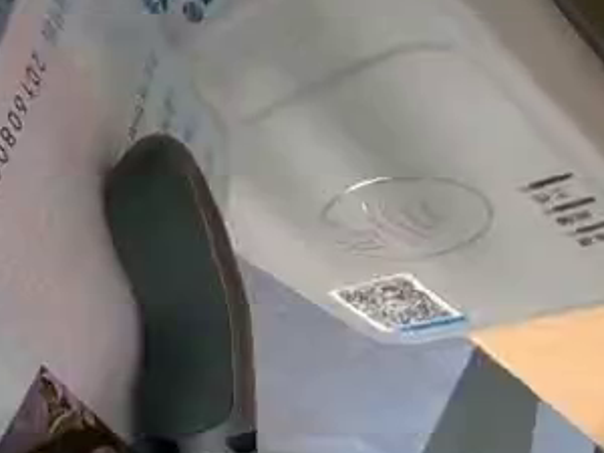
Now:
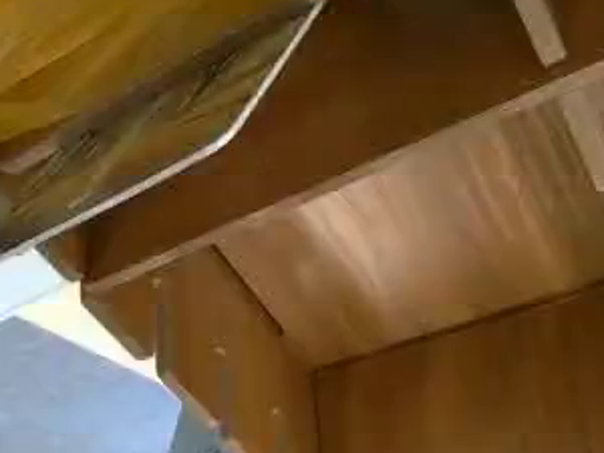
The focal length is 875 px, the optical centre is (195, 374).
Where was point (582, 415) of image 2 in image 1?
out of view
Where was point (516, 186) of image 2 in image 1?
out of view
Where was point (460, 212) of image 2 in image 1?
out of view
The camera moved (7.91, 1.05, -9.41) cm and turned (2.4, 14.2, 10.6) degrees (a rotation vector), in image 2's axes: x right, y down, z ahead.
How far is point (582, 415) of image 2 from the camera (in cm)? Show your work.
Match in image 1: out of view, so can't triangulate
Depth by eye ≈ 20.6 cm
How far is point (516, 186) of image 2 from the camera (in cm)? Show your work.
Match in image 1: out of view, so can't triangulate
Depth by eye ≈ 19.9 cm
